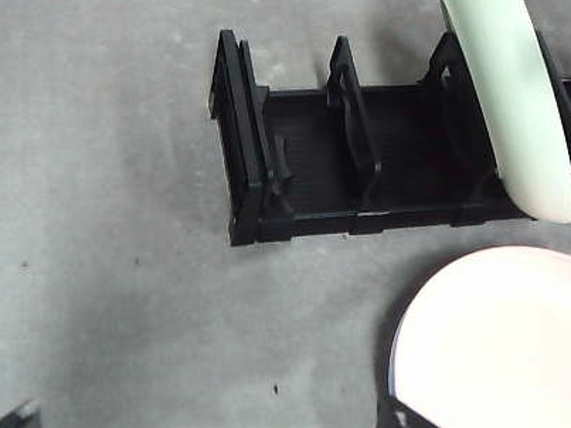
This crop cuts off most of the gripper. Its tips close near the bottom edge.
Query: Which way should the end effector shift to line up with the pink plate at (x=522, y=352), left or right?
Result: right
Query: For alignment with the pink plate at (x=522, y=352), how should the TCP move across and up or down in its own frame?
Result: right: 0.203m / down: 0.131m
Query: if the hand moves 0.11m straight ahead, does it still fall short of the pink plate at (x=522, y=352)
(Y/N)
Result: Y
